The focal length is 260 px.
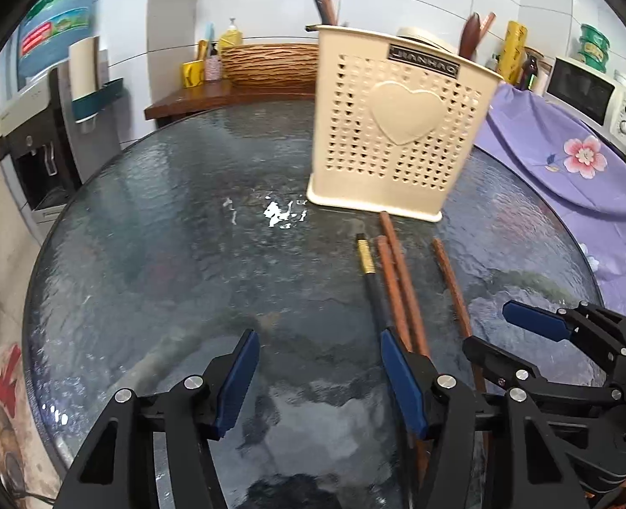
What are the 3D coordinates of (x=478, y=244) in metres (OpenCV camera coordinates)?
(0.165, -0.012, 0.218)

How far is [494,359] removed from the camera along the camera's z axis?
4.18 inches

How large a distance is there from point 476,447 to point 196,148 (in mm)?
430

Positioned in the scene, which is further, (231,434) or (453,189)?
(453,189)

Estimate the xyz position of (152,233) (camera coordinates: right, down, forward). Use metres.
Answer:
(-0.142, -0.020, 0.196)

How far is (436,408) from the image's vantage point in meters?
0.063

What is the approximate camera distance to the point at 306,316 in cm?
15.5

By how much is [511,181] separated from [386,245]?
1.238 ft

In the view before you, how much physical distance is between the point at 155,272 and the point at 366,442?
0.179m

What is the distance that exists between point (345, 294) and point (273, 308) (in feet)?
0.158

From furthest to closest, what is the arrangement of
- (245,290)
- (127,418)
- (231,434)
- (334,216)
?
(334,216) > (245,290) > (231,434) > (127,418)

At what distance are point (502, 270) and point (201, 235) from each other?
0.272m

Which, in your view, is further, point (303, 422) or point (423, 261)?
point (423, 261)

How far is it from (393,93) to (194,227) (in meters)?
0.189

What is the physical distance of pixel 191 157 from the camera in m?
0.296

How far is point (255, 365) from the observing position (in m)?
0.109

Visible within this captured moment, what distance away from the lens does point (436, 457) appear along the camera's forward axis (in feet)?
0.141

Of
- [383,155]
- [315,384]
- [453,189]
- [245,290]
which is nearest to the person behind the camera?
[315,384]

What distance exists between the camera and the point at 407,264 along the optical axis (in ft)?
0.625

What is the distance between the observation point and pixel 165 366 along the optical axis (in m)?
0.122

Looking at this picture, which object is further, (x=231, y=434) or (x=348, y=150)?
(x=348, y=150)

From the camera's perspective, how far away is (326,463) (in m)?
0.095

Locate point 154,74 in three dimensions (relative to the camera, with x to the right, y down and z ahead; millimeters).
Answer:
(-499, -569, 543)
